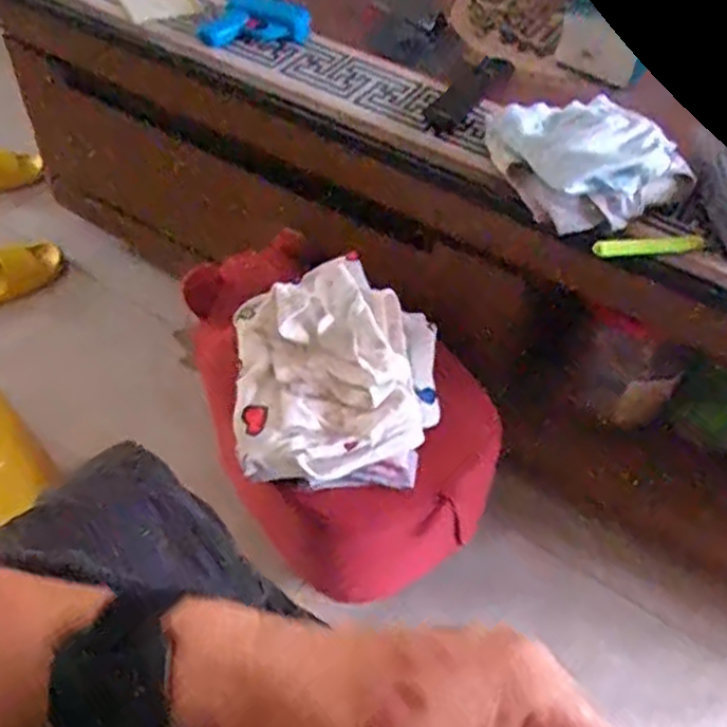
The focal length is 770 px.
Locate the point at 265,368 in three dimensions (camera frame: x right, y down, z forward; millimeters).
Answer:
(-88, 4, 699)

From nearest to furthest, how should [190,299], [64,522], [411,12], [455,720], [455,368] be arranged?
[455,720]
[64,522]
[455,368]
[190,299]
[411,12]

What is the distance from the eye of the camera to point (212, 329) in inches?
34.06

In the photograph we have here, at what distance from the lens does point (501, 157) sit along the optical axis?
2.309 feet

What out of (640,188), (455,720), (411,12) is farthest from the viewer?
(411,12)

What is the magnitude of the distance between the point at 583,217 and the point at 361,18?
53.1cm

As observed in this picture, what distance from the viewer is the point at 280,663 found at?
233 millimetres

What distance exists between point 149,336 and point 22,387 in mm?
200

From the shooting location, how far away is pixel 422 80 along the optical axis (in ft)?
2.698

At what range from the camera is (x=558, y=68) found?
84.3 centimetres

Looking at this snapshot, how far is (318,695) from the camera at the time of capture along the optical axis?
0.746 ft

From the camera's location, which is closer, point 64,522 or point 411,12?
point 64,522

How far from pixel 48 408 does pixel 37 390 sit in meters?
0.031

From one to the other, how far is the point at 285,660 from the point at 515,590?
718 mm

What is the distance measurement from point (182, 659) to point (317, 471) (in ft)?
1.396

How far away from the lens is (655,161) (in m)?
0.657

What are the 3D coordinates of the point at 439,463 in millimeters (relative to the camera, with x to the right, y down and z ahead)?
(75, 99, 767)

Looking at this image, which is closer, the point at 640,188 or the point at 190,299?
the point at 640,188

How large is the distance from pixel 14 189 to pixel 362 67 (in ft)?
2.428

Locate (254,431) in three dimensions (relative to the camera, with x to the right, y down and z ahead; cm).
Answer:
(-9.5, 5.9, 66.9)

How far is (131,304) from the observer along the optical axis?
1.063 metres

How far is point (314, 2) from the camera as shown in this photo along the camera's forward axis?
1.009 meters

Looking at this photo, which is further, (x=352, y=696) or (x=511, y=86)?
(x=511, y=86)
